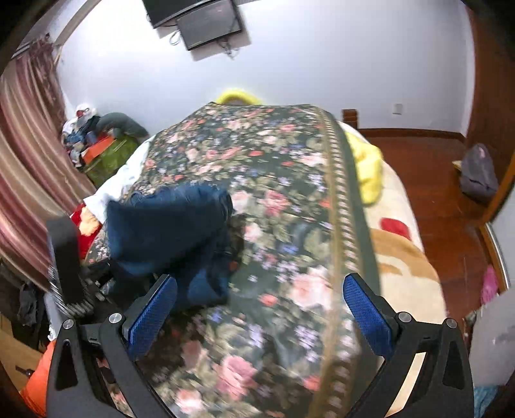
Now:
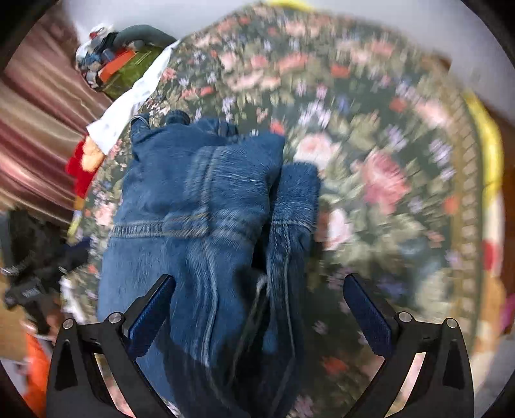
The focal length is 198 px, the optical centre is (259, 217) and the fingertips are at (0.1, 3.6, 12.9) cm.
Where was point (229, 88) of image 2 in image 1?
[193, 175]
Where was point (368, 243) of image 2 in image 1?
[270, 233]
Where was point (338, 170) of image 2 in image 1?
[251, 205]
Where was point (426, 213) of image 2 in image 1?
[304, 210]
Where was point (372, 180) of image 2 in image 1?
[269, 205]
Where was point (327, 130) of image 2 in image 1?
[244, 187]
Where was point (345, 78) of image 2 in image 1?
[259, 155]
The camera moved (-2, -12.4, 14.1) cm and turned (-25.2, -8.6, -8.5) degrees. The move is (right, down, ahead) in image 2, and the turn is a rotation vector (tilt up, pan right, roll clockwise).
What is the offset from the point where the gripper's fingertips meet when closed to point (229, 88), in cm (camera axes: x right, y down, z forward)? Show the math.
Same point in image 1: (193, 175)
Lens distortion: too large to triangulate
Depth ≈ 24.8 cm
Right of the camera ≈ -4.5 cm
Down from the camera ≈ -19.1 cm
From the fingertips = (right, down, depth) − fingertips = (-4.5, -19.1, 24.8) − (0.1, 3.6, 12.9) = (-4.6, -22.7, 11.9) cm
Between the fingers? no
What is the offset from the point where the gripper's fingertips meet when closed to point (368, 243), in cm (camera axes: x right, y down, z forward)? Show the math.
Same point in image 1: (270, 233)
Lens distortion: large, but it mostly cancels out here
Corrected for the turn = (270, 233) rotated by (25.2, 8.6, 8.5) degrees = (307, 146)
Shift in y = 146 − 243 = -97 px
Pixels from centre = 146 − 217 = -71 px
Depth = (focal length × move down − pixels from centre × move ahead) ÷ shift = (198 × (-12.4) − (-71) × 14.1) ÷ (-97) = (-2455.2 − (-1001.1)) ÷ (-97) = -1454.1 ÷ (-97) = 15.0 cm
Right of the camera ≈ 9.2 cm
Down from the camera ≈ 2.3 cm
From the fingertips = (right, down, depth) − fingertips = (9.2, 2.3, 15.0) − (0.1, 3.6, 12.9) = (9.1, -1.3, 2.1) cm
Between the fingers? no
